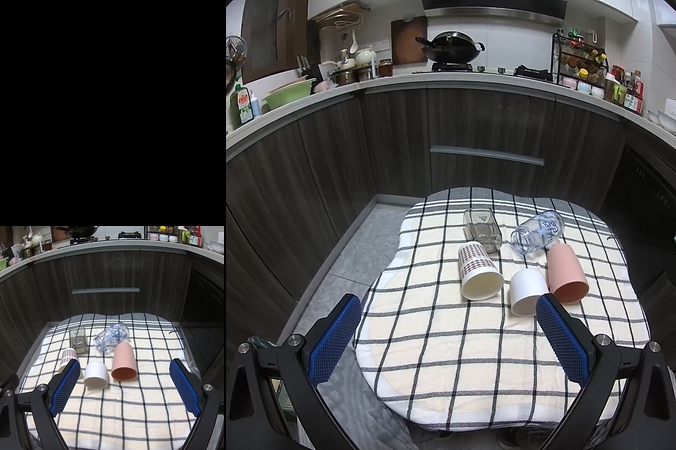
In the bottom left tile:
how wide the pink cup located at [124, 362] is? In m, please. 0.068
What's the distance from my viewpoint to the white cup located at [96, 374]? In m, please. 0.324
